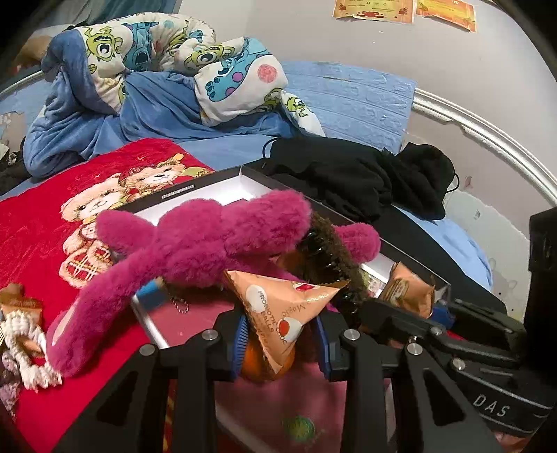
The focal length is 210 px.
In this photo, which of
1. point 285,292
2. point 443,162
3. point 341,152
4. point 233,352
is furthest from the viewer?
point 443,162

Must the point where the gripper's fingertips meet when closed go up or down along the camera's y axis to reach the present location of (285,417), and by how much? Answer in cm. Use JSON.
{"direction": "down", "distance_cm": 7.7}

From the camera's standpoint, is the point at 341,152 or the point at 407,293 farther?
the point at 341,152

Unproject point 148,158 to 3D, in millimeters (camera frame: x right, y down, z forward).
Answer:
(-305, -186, 406)

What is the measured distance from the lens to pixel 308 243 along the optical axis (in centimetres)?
14.4

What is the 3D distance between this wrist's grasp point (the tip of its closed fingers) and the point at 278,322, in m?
0.042

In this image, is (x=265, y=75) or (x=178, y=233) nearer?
(x=178, y=233)

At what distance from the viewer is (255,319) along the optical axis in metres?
0.089

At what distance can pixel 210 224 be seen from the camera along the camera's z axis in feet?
0.414

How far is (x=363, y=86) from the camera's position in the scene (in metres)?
0.624

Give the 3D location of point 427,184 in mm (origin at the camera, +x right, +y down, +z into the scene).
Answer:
(341, -123, 391)

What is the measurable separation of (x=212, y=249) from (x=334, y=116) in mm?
856

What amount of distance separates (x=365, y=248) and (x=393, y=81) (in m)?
0.766

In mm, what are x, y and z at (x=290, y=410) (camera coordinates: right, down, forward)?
(7, 108, 101)

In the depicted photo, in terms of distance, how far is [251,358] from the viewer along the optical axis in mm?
94

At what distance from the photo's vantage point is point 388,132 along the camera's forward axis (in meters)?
0.639

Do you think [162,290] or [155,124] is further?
[155,124]

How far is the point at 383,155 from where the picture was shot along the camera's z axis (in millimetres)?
372

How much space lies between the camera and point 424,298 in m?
0.108

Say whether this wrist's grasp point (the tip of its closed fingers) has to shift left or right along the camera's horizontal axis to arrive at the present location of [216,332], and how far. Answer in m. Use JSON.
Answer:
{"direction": "left", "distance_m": 0.025}

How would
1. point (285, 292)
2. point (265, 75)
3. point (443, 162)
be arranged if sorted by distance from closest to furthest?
point (285, 292) → point (443, 162) → point (265, 75)

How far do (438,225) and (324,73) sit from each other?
767 mm

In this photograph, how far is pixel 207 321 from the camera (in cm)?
14.5

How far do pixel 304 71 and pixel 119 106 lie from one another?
2.577ft

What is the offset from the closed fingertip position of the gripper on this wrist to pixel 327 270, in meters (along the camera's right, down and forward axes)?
(0.033, -0.012, 0.011)

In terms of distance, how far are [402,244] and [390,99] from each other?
2.091 ft
